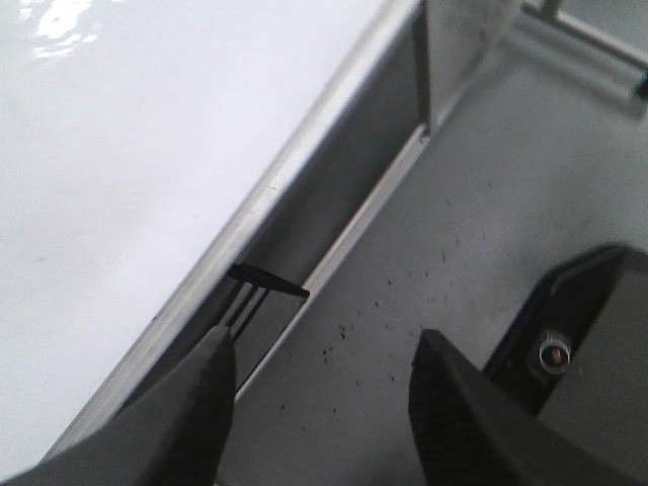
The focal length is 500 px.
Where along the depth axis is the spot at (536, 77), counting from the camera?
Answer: The spot at (536, 77) sits 1.145 m from the camera.
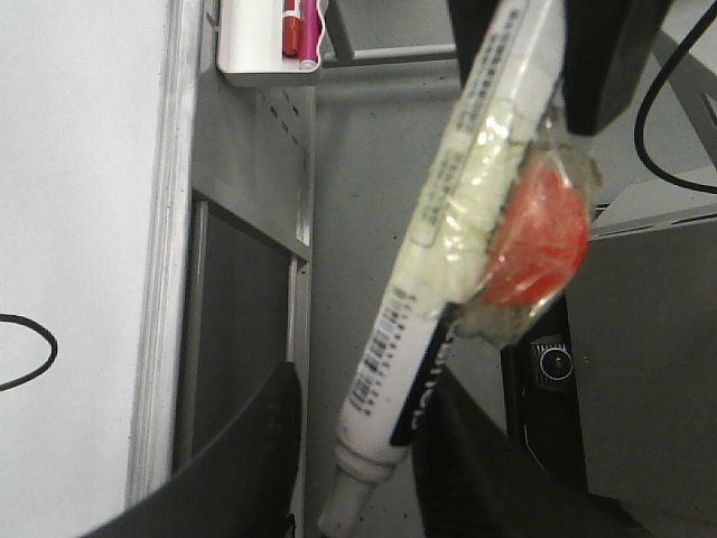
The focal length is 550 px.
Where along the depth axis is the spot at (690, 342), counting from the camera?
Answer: The spot at (690, 342) sits 0.585 m from the camera.
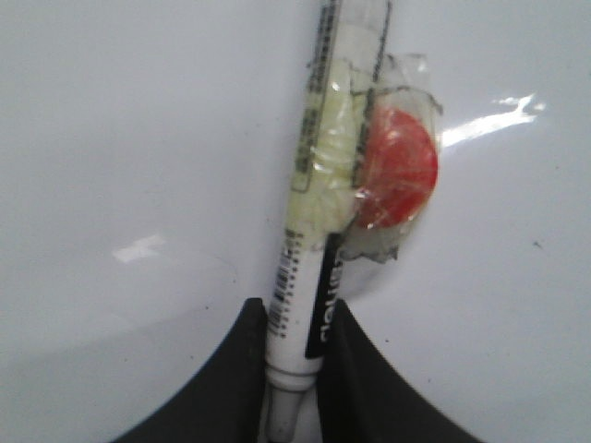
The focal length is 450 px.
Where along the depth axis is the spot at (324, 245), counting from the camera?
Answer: The spot at (324, 245) sits 0.092 m from the camera.
